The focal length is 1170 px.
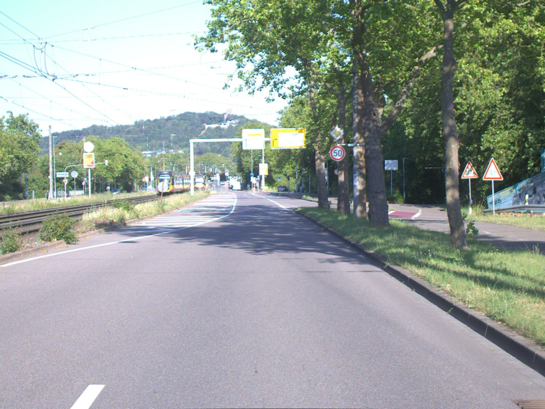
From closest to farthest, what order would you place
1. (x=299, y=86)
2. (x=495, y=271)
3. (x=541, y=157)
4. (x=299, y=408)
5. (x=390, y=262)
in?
(x=299, y=408), (x=495, y=271), (x=390, y=262), (x=299, y=86), (x=541, y=157)

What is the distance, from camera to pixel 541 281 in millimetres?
16763

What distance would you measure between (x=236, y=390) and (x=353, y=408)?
976mm

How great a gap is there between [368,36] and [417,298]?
20397 mm

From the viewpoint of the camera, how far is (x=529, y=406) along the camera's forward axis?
8.23m

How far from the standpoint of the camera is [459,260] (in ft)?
67.0

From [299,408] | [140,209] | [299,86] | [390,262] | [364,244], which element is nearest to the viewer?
[299,408]

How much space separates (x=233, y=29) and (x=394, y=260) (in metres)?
28.0

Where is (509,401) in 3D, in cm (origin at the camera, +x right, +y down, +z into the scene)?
(171, 141, 844)

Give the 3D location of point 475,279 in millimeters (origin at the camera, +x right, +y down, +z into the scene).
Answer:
(2823, 1040, 16220)

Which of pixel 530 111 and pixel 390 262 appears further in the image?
pixel 530 111

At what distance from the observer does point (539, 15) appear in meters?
36.5

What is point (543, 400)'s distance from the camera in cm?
847

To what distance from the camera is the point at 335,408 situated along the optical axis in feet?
26.7

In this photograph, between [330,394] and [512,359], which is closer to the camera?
[330,394]

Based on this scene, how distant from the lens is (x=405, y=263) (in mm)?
20608

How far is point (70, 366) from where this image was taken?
9.82 metres

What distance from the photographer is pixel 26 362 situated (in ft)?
32.7

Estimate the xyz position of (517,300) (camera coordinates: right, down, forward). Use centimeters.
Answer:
(274, 106, 1302)

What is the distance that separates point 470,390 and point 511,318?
3.16m

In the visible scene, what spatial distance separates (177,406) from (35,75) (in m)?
39.3

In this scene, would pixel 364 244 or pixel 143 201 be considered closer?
pixel 364 244

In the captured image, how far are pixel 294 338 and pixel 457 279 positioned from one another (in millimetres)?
5020
